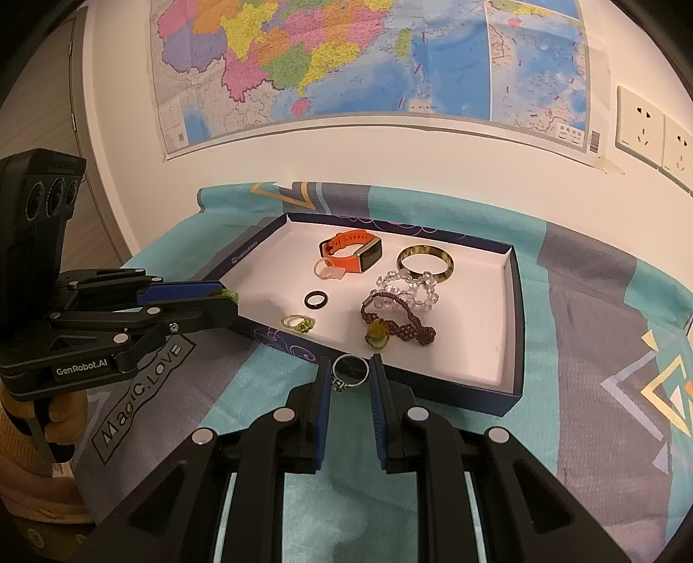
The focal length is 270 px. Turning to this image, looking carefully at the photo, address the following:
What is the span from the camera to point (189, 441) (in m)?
0.061

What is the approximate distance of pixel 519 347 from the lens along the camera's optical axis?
16.1cm

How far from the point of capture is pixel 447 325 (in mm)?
216

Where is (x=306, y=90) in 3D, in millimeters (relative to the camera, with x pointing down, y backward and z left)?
(-317, -306, 63)

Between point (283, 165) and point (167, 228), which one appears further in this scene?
point (167, 228)

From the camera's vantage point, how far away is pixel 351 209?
1.280 ft

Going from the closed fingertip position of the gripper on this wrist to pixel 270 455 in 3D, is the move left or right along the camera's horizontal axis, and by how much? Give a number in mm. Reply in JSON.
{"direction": "left", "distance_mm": 23}

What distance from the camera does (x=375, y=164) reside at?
0.348 m

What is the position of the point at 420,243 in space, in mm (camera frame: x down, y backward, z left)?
(-65, -295, -83)

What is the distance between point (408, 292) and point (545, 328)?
0.460ft

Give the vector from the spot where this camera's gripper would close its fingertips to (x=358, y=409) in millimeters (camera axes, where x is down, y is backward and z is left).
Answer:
(39, -42, -6)

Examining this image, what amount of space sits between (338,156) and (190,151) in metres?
0.418

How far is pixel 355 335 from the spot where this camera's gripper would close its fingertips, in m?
0.090

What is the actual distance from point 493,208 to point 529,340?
0.628ft

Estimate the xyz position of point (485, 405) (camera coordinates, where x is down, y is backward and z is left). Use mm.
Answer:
(69, -147, -89)

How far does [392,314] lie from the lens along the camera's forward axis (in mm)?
231

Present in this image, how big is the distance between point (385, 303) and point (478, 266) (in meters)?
0.125

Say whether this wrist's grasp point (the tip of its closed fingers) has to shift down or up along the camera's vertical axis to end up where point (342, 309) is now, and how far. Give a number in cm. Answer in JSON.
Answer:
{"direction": "up", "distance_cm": 2.7}

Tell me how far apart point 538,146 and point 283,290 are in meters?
0.352

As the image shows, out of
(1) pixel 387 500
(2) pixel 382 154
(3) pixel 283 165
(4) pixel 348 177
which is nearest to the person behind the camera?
(1) pixel 387 500

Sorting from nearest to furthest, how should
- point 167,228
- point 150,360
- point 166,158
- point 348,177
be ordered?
1. point 150,360
2. point 348,177
3. point 166,158
4. point 167,228

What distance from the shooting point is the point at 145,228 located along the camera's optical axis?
89.7 cm

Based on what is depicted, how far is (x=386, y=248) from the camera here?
305 mm

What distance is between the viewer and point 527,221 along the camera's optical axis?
0.278m

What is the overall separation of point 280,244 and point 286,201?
5.54 inches

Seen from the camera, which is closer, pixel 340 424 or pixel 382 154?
pixel 340 424

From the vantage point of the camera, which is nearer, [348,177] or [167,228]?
[348,177]
